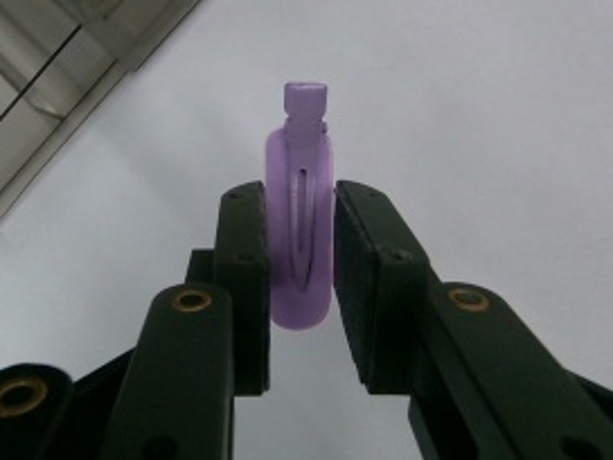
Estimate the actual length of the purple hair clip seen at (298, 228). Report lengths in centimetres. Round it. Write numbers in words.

five centimetres

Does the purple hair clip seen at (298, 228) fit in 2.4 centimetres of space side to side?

yes

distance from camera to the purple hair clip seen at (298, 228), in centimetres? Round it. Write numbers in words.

ten centimetres

